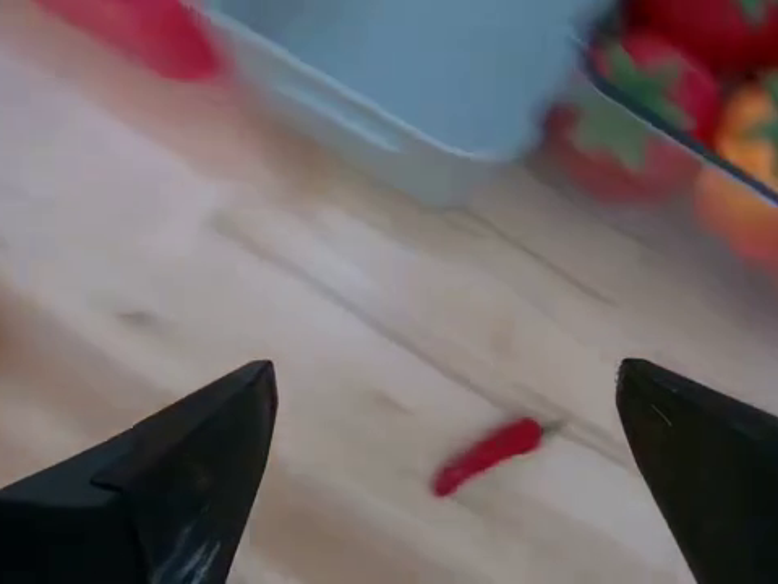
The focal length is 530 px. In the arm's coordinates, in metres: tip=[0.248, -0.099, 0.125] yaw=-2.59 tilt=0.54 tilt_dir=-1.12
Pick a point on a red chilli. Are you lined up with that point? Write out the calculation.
Red chilli: at (516, 438)
Spot straight below the gripper: (404, 387)
Error right in the image ≈ 0.051 m
Error up in the image ≈ -0.023 m
Image right, in the arm's axes = (cos(yaw), sin(yaw)) = (cos(-2.59), sin(-2.59)) = (-0.852, -0.524)
Image up, in the arm's axes = (-sin(yaw), cos(yaw)) = (0.524, -0.852)
Move = error right * image right + error up * image up = 0.051 * (-0.852, -0.524) + (-0.023) * (0.524, -0.852) = (-0.056, -0.007) m
New position = tip + move = (0.248, -0.099) + (-0.056, -0.007) = (0.192, -0.106) m
Distance to move = sqrt((-0.056)^2 + (-0.007)^2) = 0.056 m
Lined up (within 0.02 m)? 0.056 >= 0.02, so no
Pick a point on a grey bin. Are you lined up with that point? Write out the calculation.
Grey bin: at (418, 81)
Spot straight below the gripper: (404, 387)
Error right in the image ≈ 0.007 m
Error up in the image ≈ 0.149 m
Image right, in the arm's axes = (cos(yaw), sin(yaw)) = (cos(-2.59), sin(-2.59)) = (-0.852, -0.524)
Image up, in the arm's axes = (-sin(yaw), cos(yaw)) = (0.524, -0.852)
Move = error right * image right + error up * image up = 0.007 * (-0.852, -0.524) + 0.149 * (0.524, -0.852) = (0.072, -0.131) m
New position = tip + move = (0.248, -0.099) + (0.072, -0.131) = (0.320, -0.230) m
Distance to move = sqrt(0.072^2 + (-0.131)^2) = 0.149 m
Lined up (within 0.02 m)? 0.149 >= 0.02, so no
